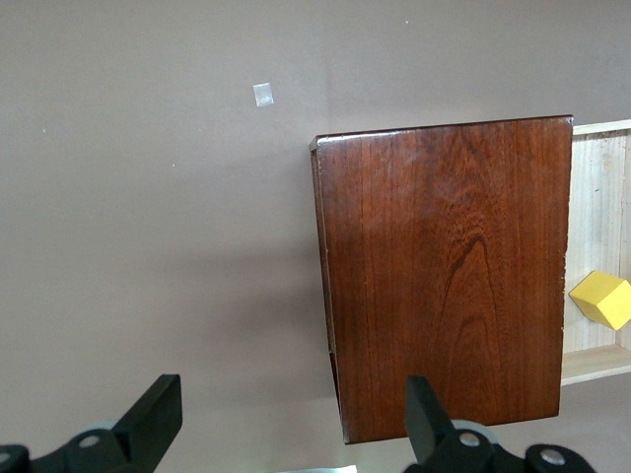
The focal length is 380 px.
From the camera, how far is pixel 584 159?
483 mm

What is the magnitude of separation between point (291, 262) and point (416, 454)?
0.477 meters

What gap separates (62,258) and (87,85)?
259mm

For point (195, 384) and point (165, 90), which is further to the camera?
point (195, 384)

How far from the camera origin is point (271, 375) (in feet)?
2.095

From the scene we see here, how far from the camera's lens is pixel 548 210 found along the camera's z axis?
1.288 ft

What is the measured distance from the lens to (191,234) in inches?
22.99

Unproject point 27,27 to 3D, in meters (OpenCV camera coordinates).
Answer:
(-0.393, -0.289, 0.514)

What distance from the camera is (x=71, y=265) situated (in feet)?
1.907

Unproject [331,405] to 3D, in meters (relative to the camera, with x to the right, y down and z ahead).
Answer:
(0.023, 0.284, 0.657)

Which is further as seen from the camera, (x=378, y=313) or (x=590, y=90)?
(x=590, y=90)

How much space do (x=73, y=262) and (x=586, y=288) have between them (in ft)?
2.424

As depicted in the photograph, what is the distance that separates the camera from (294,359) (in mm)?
635

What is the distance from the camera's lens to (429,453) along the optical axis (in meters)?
0.115

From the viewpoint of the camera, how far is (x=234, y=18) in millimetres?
527

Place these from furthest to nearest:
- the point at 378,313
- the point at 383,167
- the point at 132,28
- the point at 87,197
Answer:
1. the point at 87,197
2. the point at 132,28
3. the point at 378,313
4. the point at 383,167

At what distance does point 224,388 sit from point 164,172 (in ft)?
1.192

